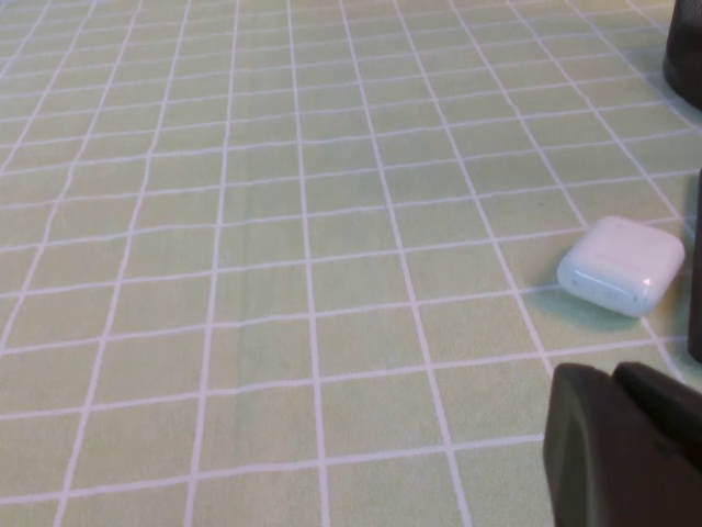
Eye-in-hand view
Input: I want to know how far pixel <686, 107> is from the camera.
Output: Around 42.2 centimetres.
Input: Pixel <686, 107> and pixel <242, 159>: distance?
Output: It's about 28.2 centimetres.
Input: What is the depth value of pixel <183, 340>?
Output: Close to 30.3 centimetres.
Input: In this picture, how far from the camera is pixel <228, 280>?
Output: Somewhere near 33.2 centimetres.
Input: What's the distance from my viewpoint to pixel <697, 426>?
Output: About 8.7 centimetres.
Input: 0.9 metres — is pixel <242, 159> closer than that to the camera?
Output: Yes.
